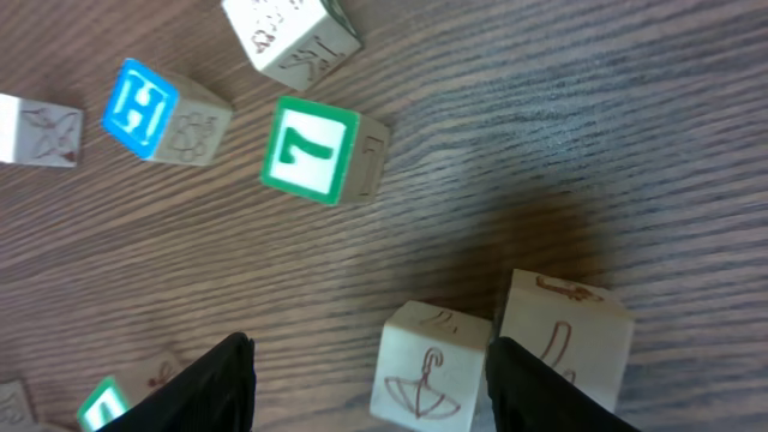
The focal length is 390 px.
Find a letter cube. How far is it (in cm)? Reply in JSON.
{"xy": [297, 35], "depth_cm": 12.1}
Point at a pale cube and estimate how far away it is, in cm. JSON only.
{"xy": [569, 323], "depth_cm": 9.7}
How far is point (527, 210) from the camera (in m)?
0.128
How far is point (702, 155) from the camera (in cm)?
11.1
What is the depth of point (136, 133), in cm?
14.5
